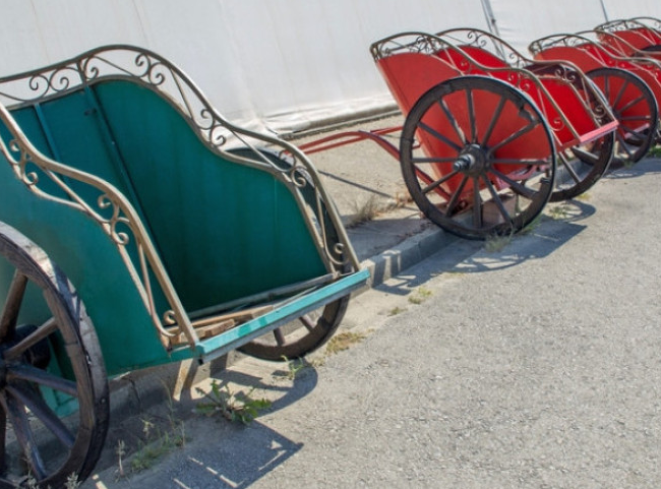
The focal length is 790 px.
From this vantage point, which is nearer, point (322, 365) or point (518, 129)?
point (322, 365)

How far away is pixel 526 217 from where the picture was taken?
18.7 ft

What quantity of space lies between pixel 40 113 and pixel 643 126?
6.33m

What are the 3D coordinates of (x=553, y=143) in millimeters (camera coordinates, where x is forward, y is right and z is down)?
(5212, 1498, -675)

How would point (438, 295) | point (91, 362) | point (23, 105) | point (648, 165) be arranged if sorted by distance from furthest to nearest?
point (648, 165), point (438, 295), point (23, 105), point (91, 362)

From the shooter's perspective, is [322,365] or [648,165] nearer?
[322,365]

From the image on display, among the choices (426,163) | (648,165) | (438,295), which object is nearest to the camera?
(438,295)

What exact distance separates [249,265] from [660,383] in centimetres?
198

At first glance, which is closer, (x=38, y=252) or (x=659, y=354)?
(x=38, y=252)

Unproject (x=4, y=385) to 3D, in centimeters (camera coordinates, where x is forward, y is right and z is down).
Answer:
(286, -114, 50)

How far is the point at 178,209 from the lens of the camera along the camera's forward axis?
3835 mm

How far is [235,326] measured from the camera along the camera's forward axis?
9.49ft

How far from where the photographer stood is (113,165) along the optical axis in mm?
3853

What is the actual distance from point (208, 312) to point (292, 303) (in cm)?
79

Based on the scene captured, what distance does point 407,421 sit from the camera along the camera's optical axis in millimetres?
3378

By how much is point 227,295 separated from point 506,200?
330cm

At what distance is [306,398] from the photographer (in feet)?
11.9

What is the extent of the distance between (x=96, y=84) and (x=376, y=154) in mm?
4804

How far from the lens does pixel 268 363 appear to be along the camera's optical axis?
404cm

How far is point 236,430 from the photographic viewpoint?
3.39m

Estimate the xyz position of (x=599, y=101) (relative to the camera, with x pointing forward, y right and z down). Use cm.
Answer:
(645, 224, -120)

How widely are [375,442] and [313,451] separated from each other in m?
0.25

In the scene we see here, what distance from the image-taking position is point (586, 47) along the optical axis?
8845 mm
